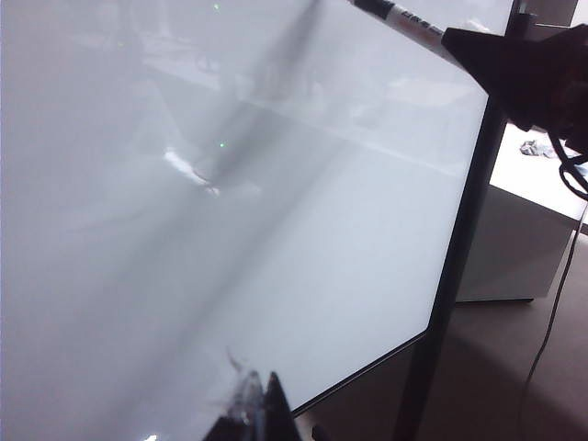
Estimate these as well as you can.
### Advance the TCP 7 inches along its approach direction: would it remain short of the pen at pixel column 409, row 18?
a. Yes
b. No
a

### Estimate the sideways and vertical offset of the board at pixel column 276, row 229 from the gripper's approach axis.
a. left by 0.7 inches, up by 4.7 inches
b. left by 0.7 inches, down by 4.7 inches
b

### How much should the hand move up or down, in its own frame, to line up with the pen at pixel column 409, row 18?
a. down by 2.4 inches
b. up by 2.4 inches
b

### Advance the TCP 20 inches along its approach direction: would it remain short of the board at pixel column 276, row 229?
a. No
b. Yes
a

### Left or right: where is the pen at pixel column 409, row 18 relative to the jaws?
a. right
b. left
a

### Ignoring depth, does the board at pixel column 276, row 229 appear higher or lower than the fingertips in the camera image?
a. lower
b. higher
b

